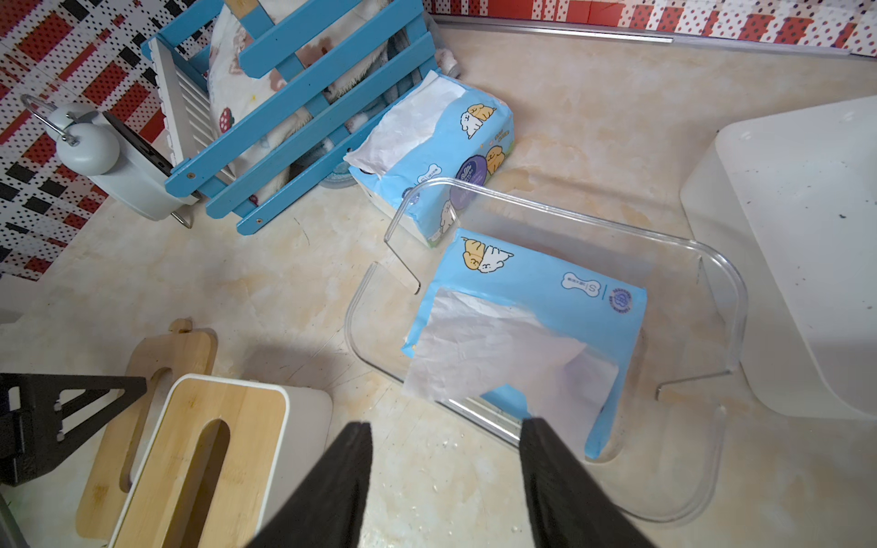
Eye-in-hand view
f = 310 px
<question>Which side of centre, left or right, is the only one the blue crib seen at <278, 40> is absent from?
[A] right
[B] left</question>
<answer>A</answer>
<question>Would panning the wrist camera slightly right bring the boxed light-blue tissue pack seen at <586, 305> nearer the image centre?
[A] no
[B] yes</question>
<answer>B</answer>
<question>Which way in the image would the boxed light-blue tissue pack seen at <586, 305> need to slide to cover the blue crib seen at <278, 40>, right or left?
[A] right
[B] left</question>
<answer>B</answer>
